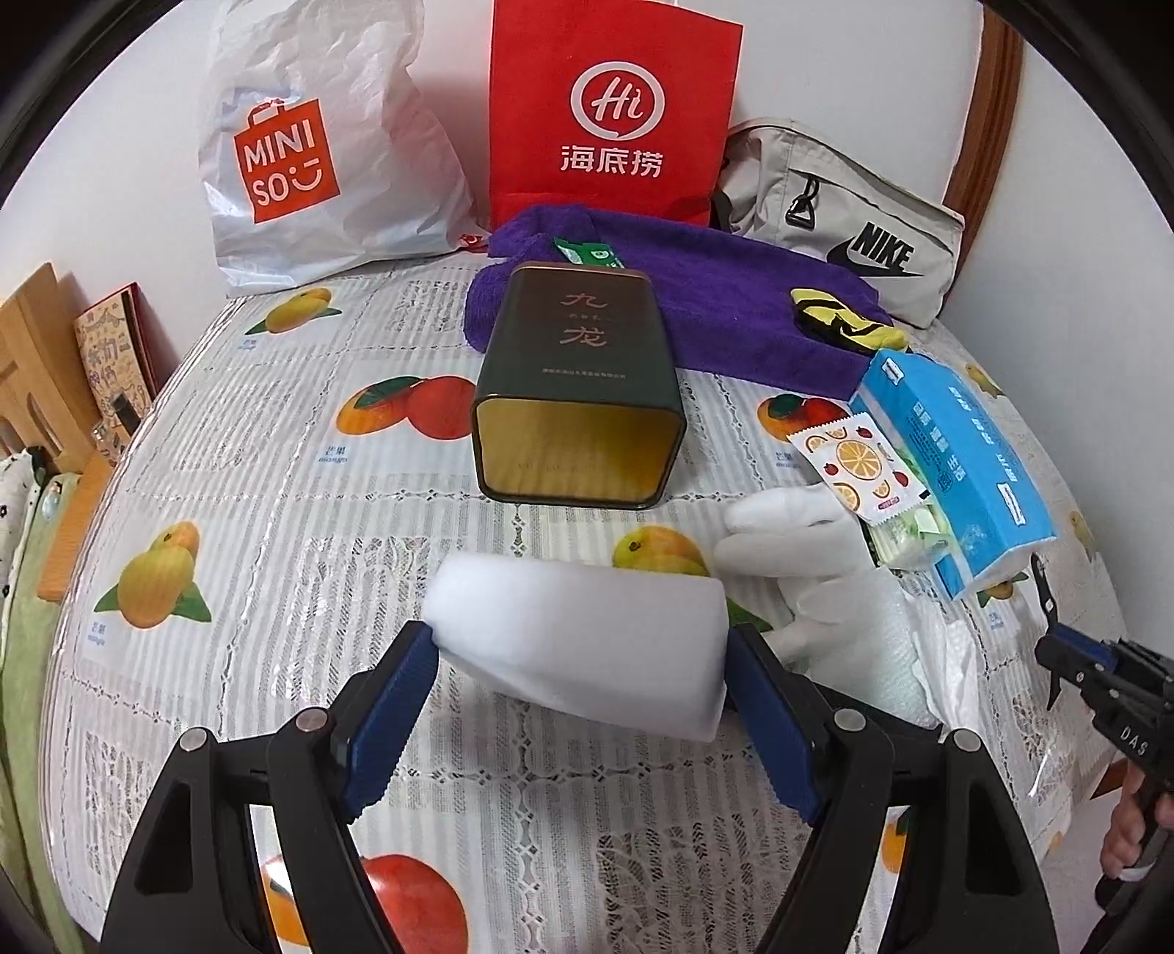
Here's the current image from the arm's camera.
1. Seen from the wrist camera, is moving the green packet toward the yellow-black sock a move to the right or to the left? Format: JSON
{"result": "right"}
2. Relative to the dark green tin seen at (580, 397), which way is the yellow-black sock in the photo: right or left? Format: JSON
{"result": "right"}
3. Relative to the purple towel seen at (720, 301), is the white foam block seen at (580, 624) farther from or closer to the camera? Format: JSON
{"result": "closer"}
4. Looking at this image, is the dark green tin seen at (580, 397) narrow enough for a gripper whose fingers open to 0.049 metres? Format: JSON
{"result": false}
